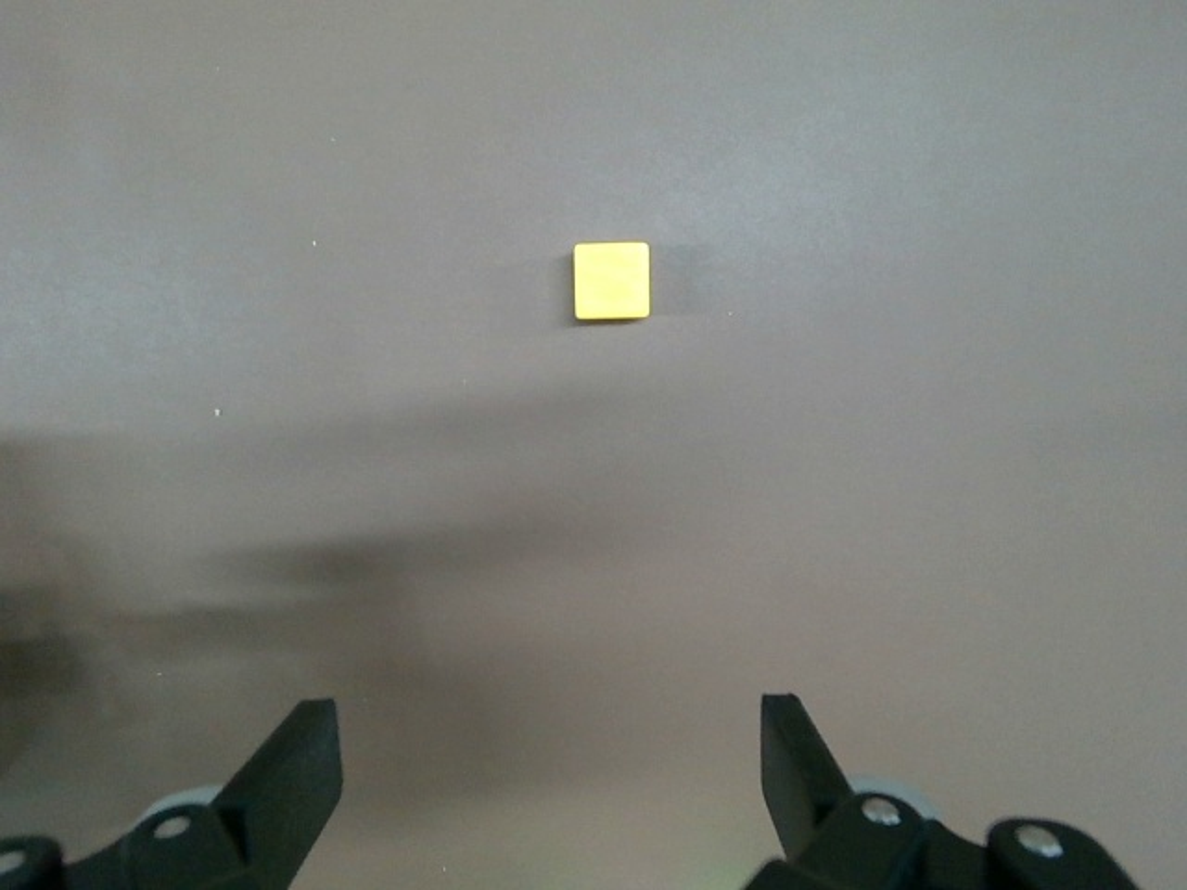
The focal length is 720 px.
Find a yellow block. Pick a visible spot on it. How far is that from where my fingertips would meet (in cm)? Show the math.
Where the fingertips would meet: pixel (550, 709), depth ≈ 16.4 cm
Yellow block: pixel (612, 282), depth ≈ 48.4 cm
Ahead = object depth − fingertip depth = 48.4 − 16.4 = 32.0 cm
Right of the fingertips ≈ 2.1 cm
Down from the fingertips ≈ -17.1 cm
Total distance = √(ahead² + right² + down²) = √(32.0² + 2.1² + (-17.1)²) = 36.3 cm
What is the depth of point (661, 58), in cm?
49.6
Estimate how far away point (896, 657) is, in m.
0.58
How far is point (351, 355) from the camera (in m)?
0.55
